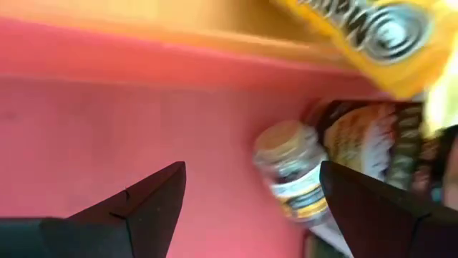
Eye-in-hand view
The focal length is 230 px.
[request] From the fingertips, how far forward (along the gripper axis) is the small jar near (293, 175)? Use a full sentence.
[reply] The gripper's remaining advance to be level with the small jar near (293, 175) is 1.3 centimeters.
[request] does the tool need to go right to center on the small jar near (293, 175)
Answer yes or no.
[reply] Yes.
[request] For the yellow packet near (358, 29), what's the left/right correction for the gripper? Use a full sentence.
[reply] The left/right displacement of the yellow packet near (358, 29) relative to the tool tip is 2.7 centimeters to the right.
